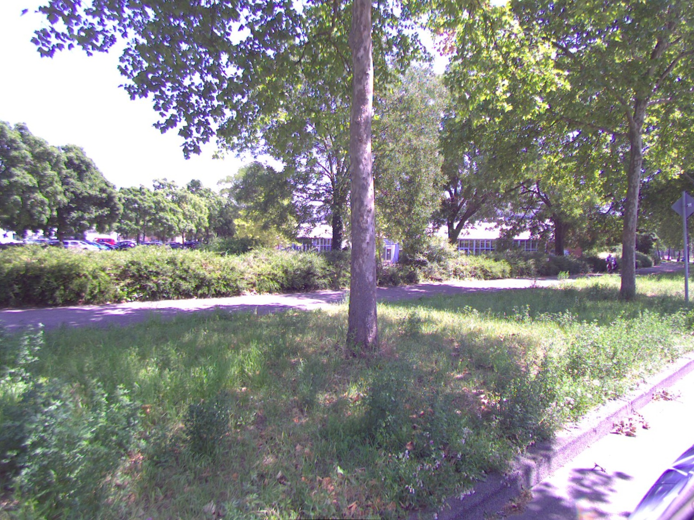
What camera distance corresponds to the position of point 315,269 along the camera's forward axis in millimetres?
14265

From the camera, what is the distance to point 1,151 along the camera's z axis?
28812mm

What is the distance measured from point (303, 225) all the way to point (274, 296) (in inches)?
484

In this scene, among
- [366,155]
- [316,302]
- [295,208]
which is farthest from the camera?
[295,208]

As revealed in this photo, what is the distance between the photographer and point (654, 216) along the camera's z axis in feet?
145

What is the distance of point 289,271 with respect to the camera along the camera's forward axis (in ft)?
45.5

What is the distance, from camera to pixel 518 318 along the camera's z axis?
27.6 ft

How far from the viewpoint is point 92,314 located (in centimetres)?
855

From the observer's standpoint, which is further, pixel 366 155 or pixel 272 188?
pixel 272 188

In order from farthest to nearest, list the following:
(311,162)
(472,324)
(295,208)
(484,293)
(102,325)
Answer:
(295,208), (484,293), (311,162), (472,324), (102,325)

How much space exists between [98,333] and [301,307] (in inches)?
168

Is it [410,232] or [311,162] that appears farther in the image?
[410,232]

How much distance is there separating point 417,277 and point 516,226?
90.1 ft

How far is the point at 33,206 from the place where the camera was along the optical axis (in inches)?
1152

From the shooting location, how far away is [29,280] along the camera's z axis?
9266 mm

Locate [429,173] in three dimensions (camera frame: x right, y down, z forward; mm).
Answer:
(3330, -3367, 17451)

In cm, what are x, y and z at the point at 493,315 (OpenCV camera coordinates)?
(288, 105, 857)

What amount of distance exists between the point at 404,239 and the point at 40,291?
40.8 feet

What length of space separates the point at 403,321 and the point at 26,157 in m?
30.6

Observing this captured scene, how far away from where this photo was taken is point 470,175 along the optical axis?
25605 mm

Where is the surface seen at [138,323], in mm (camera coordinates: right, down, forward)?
(-3447, 1009, 7048)

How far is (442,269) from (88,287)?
14.3 meters

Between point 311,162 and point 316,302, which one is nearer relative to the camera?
point 311,162
